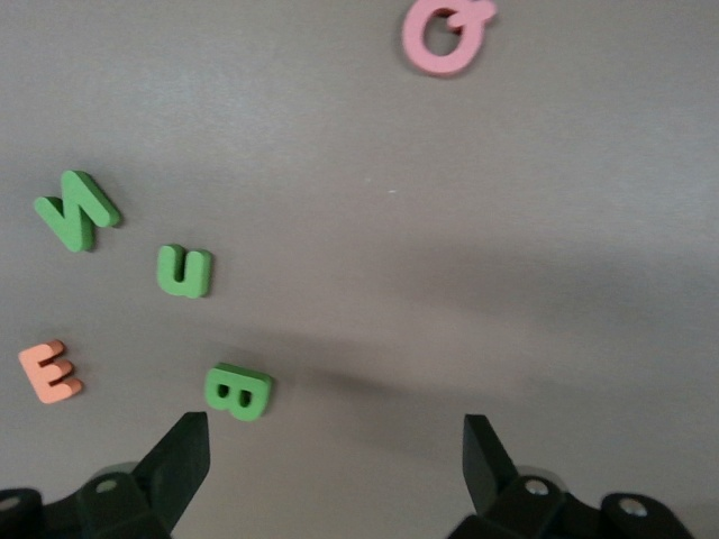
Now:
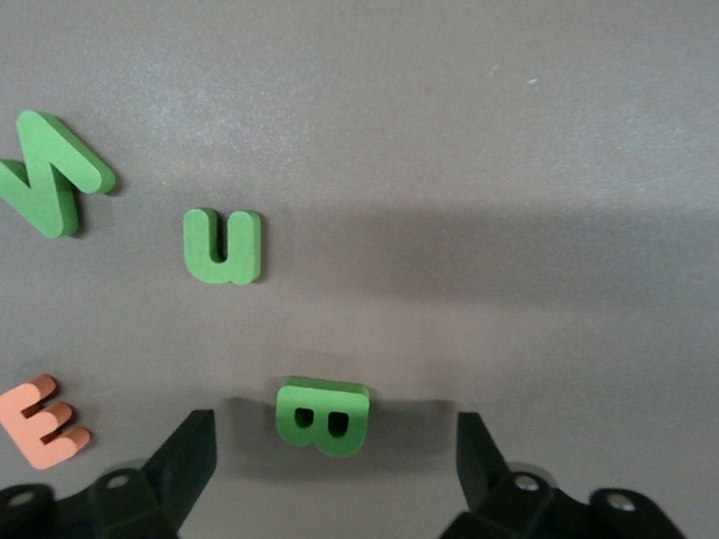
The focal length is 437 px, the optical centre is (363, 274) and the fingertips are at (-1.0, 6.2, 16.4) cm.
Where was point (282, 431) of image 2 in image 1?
[208, 398]
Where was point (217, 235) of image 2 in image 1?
[181, 263]
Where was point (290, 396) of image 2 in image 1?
[215, 376]
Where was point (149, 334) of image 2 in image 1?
[130, 321]
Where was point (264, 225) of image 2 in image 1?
[212, 260]
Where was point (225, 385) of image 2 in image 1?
[176, 362]
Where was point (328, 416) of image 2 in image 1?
[239, 392]
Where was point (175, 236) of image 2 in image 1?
[153, 259]
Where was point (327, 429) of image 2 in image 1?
[238, 400]
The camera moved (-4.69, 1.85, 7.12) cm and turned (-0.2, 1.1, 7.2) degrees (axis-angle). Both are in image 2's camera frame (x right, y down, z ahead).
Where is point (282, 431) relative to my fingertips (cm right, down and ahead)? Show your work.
Match in image 1: (208, 398)
Lens distortion: small
With the camera's turn undone = (208, 398) rotated by (0.2, -1.1, -7.2) degrees = (216, 416)
Shift in x = 216 - 282 = -66 px
Pixels from centre = 216 - 363 = -147 px
Depth = (focal length · move right - pixels from centre · move ahead) / shift = (437 · (-4.69) - (-147) · 7.12) / (-66) = (-2049.53 - (-1046.64)) / (-66) = -1002.89 / (-66) = 15.2 cm
Right of the camera = (x - centre x) · depth / focal length = (282 - 363) · 15.2 / 437 = -2.8 cm
Down from the camera = (y - centre y) · depth / focal length = (431 - 274) · 15.2 / 437 = 5.5 cm
Offset = (right, down, depth) - fingertips = (-2.8, 5.5, 15.2) - (-1.0, 6.2, 16.4) = (-1.8, -0.7, -1.2) cm
Between the fingers? yes
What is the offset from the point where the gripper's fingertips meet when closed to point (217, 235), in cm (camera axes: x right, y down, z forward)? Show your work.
Match in image 1: (181, 263)
Lens distortion: small
With the camera's turn undone = (181, 263) rotated by (0.2, -1.1, -7.2) degrees = (171, 285)
Shift in y = 285 - 235 = 50 px
Pixels from centre = 285 - 274 = 11 px
Depth = (focal length · move down - pixels from centre · move ahead) / shift = (437 · 1.85 - 11 · 7.12) / 50 = (808.45 - 78.32) / 50 = 730.13 / 50 = 14.6 cm
Right of the camera = (x - centre x) · depth / focal length = (217 - 363) · 14.6 / 437 = -4.9 cm
Down from the camera = (y - centre y) · depth / focal length = (235 - 274) · 14.6 / 437 = -1.3 cm
Offset = (right, down, depth) - fingertips = (-4.9, -1.3, 14.6) - (-1.0, 6.2, 16.4) = (-3.9, -7.5, -1.8) cm
Between the fingers? no
